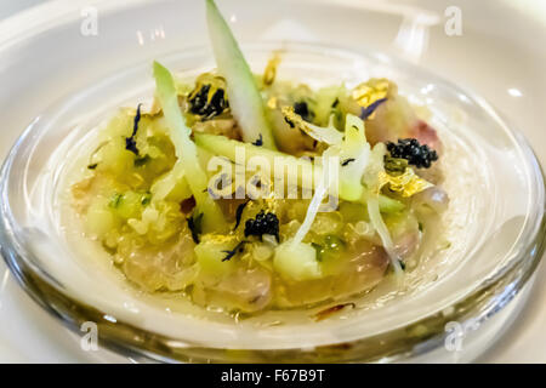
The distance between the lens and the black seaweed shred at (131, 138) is 9 inches.
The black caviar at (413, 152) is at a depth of 9 inches.
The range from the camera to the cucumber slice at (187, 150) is 8 inches.
